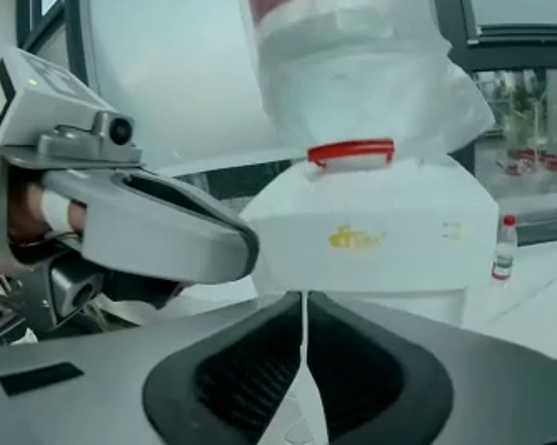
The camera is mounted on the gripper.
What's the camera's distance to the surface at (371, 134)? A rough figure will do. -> 26 cm
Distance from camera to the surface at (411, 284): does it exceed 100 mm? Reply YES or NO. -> YES
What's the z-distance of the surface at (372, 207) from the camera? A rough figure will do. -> 25 cm
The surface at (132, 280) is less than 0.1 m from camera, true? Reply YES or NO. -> NO
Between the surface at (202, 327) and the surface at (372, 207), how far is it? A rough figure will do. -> 21 cm
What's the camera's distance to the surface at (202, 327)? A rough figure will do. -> 8 cm
